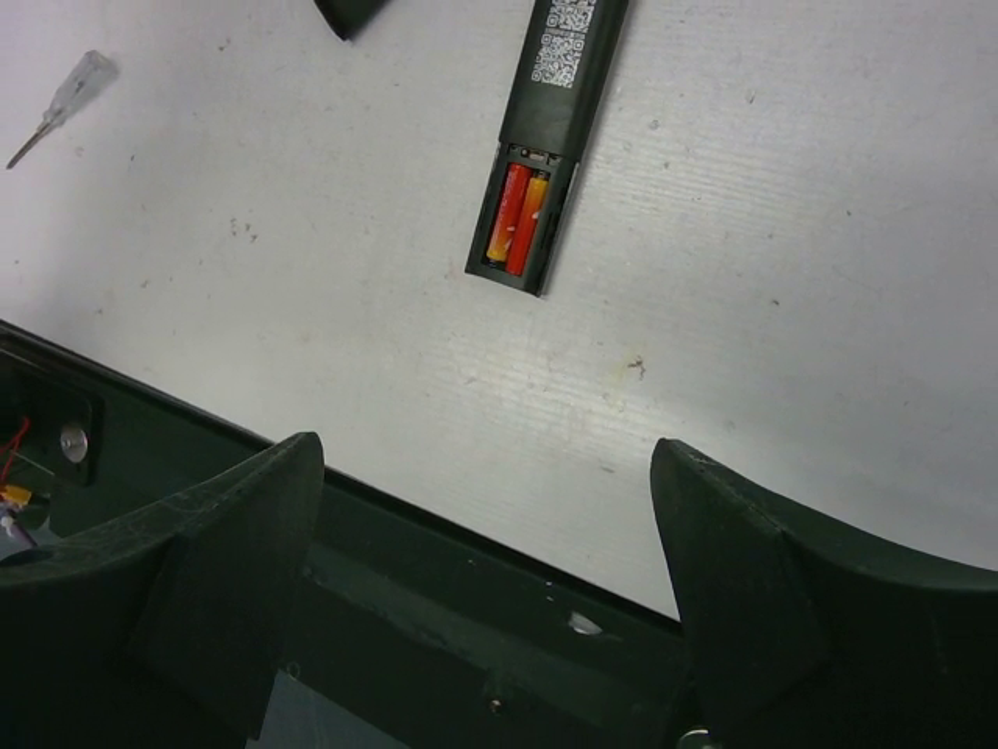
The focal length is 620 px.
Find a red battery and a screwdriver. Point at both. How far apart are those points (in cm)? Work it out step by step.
Red battery: at (518, 178), depth ≈ 26.8 cm
Screwdriver: at (95, 70), depth ≈ 37.9 cm
Offset in the image plane ≈ 27.9 cm
Depth offset = 37.9 − 26.8 = 11.1 cm
Straight-line distance = √(offset in the image plane² + depth offset²) = √(27.9² + 11.1²) = 30.0 cm
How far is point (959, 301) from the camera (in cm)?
21.8
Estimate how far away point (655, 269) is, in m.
0.26
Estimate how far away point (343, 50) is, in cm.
31.1
